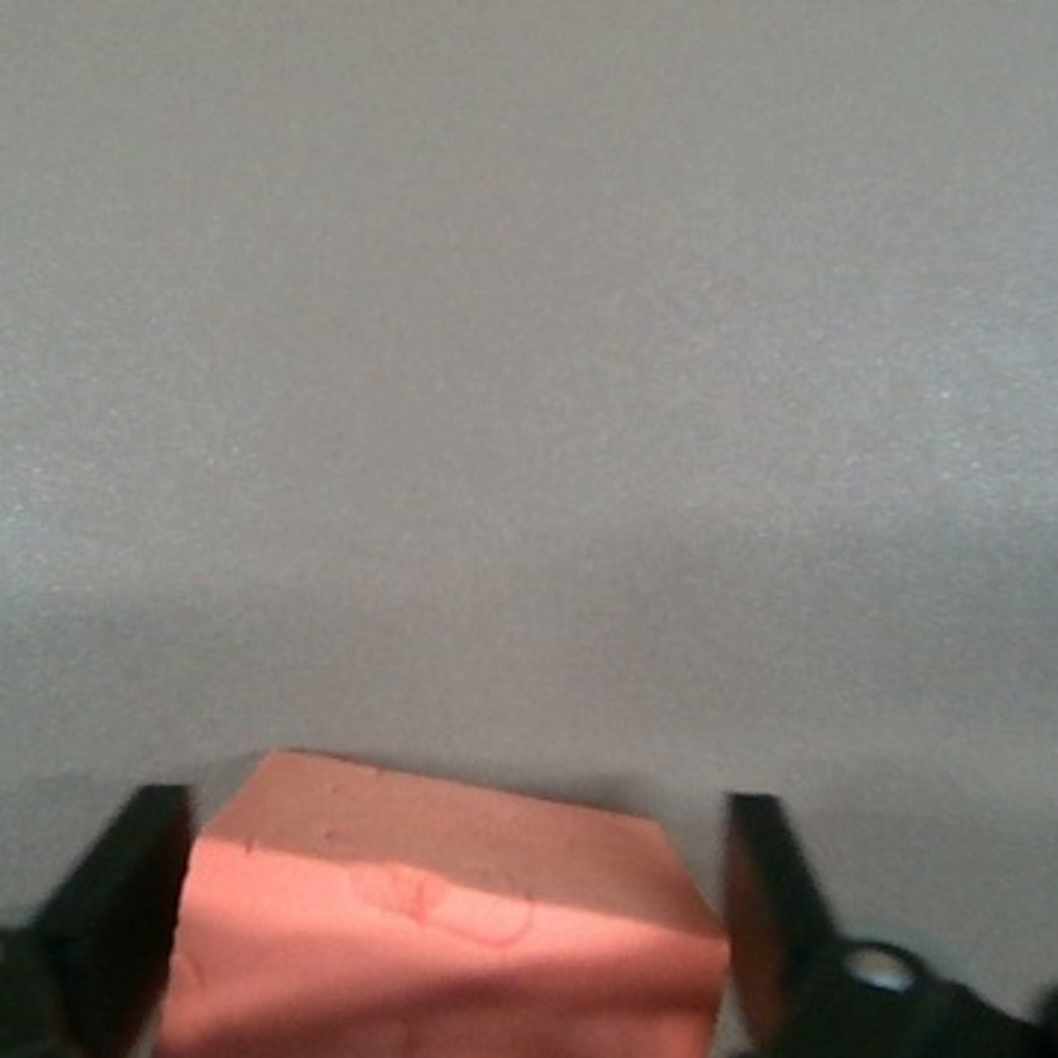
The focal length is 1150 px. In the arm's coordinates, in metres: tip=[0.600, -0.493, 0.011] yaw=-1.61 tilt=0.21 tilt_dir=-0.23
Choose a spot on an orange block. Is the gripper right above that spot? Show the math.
Orange block: at (419, 958)
Going straight down, the gripper lands at: (458, 879)
Gap right in the picture ≈ -0.003 m
Gap up in the picture ≈ 0.004 m
Picture right, in the arm's axes = (cos(yaw), sin(yaw)) = (cos(-1.61), sin(-1.61)) = (-0.039, -0.999)
Picture up, in the arm's axes = (-sin(yaw), cos(yaw)) = (0.999, -0.039)
Move = gap right × picture right + gap up × picture up = -0.003 × (-0.039, -0.999) + 0.004 × (0.999, -0.039) = (0.004, 0.003) m
New position = tip + move = (0.600, -0.493) + (0.004, 0.003) = (0.604, -0.490) m
Distance to move = √(0.004² + 0.003²) = 0.005 m
Lined up (within 0.02 m)? 0.005 < 0.02, so yes
